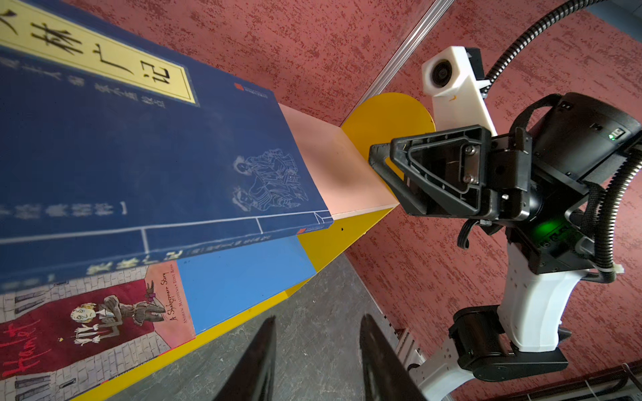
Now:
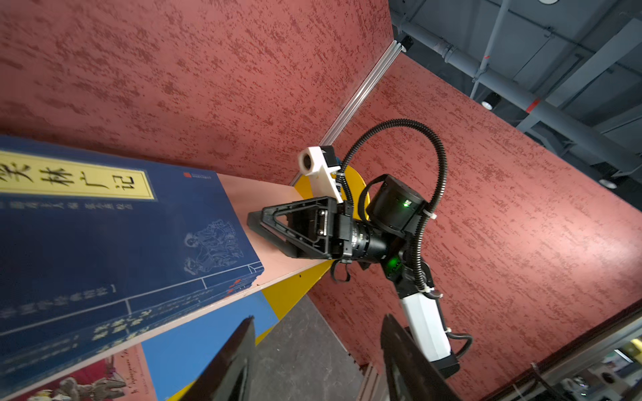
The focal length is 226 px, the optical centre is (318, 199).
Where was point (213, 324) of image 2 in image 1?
[251, 266]
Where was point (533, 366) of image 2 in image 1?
[623, 366]
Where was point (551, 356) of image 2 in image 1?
out of view
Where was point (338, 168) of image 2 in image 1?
moved
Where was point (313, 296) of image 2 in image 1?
[350, 255]
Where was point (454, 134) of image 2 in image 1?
[555, 70]
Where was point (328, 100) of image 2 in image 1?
[386, 28]
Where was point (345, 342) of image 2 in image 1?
[381, 304]
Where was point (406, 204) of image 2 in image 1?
moved
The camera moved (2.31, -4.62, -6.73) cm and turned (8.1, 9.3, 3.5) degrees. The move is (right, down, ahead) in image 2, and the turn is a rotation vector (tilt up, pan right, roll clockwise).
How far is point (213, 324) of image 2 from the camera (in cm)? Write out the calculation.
In image 1: (251, 266)
Lens distortion: small, but non-square pixels can throw off triangulation
Depth ≈ 47.1 cm
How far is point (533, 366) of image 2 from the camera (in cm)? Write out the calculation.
In image 1: (623, 366)
Lens distortion: small, but non-square pixels can throw off triangulation
Depth ≈ 65.5 cm
